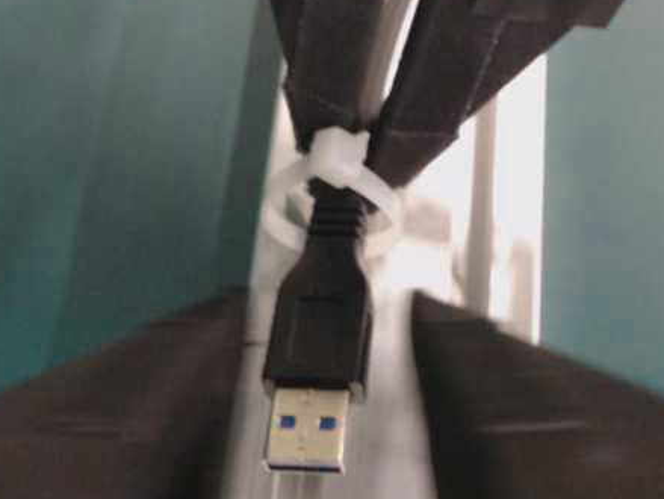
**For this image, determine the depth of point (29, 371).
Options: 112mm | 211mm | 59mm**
211mm

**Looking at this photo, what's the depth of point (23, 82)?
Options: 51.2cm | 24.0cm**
24.0cm

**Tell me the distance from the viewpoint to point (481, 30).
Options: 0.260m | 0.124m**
0.124m

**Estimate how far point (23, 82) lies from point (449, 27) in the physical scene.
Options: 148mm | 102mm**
148mm

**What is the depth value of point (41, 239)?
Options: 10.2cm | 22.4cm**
22.4cm

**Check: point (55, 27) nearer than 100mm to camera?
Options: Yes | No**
No

